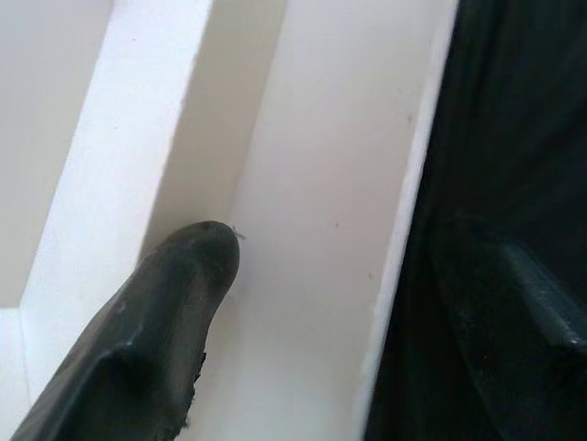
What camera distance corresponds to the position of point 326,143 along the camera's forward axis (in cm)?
12.1

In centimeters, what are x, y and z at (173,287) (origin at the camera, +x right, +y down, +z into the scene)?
(-2.3, 1.3, 6.8)

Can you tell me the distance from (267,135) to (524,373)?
9.8cm

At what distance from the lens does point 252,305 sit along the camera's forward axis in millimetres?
112

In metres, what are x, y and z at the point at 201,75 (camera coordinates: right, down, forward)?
(-0.025, -0.036, 0.096)

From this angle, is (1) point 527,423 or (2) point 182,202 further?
(2) point 182,202

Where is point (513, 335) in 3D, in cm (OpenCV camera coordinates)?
(3.8, 2.2, 6.6)

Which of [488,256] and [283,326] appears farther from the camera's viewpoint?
[283,326]

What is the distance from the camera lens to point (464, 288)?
0.079 meters

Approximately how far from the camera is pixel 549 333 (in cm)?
5.9

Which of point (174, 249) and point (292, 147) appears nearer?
point (174, 249)

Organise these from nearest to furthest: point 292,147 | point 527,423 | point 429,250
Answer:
point 527,423
point 429,250
point 292,147

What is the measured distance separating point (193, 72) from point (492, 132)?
7.8 centimetres

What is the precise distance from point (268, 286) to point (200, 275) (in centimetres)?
3.9

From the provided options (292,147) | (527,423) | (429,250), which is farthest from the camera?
(292,147)

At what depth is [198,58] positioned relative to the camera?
9.3 cm

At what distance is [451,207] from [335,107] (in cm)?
5.1

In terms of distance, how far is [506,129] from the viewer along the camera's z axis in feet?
0.314

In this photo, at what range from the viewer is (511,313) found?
0.218 ft

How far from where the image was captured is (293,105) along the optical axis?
129mm

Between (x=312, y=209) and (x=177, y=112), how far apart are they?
0.048 metres

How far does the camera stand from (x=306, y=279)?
110mm

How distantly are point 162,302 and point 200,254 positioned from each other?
0.018 metres
